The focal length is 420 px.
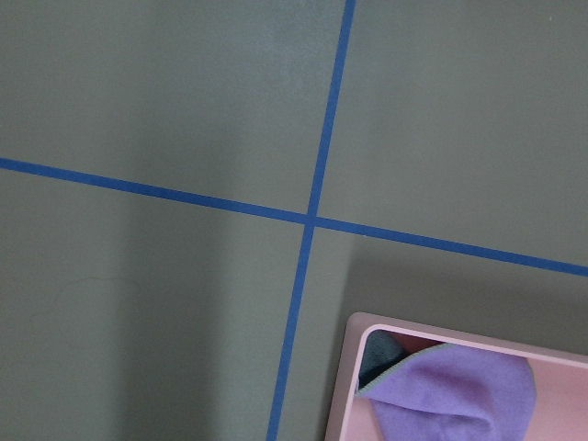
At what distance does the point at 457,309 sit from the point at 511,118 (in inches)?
8.08

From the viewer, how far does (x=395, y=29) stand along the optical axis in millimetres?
435

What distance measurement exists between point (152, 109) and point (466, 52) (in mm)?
325

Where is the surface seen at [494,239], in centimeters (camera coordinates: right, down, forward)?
(20.5, 2.1, 43.6)

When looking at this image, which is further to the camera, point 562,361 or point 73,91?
point 73,91

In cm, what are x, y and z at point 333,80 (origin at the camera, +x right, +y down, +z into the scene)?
(3.8, -14.1, 43.0)

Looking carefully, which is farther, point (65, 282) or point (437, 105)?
point (437, 105)

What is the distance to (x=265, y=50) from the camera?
42.7 cm

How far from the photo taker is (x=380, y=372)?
0.40m

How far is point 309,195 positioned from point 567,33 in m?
0.32

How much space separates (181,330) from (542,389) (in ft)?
1.21

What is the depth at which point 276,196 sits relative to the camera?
424 mm

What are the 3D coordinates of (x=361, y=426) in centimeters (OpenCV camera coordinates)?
(6.5, 20.4, 41.7)

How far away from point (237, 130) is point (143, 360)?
0.24 meters

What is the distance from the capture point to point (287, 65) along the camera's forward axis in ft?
1.40

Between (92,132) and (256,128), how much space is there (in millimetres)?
161

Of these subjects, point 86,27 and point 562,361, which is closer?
point 562,361

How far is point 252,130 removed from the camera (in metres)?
0.42

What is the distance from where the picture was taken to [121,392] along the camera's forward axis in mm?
409

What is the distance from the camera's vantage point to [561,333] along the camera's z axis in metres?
0.44

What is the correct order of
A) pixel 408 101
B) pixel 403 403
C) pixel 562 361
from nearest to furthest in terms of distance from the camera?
pixel 562 361 < pixel 403 403 < pixel 408 101

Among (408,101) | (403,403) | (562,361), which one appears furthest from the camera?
(408,101)

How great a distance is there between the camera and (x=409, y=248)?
43.0cm
